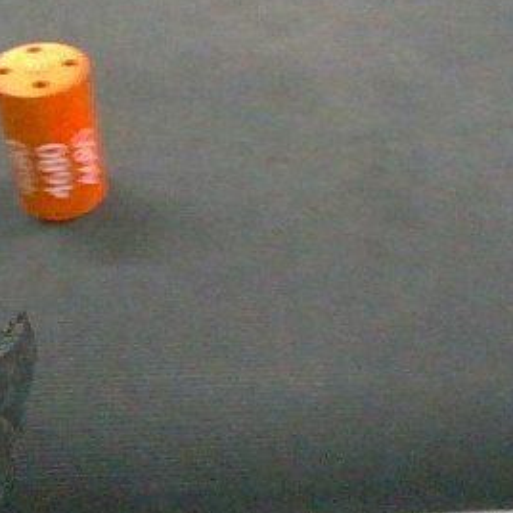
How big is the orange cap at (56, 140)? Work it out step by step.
True size ~ 8.8 cm
Opposite edges: (30, 45), (77, 214)
Size in the image = sqrt((77 - 30)**2 + (214 - 45)**2) = 175 px
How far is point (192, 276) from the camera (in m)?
0.370
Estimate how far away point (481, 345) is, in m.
0.347
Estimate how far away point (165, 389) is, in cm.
32.6
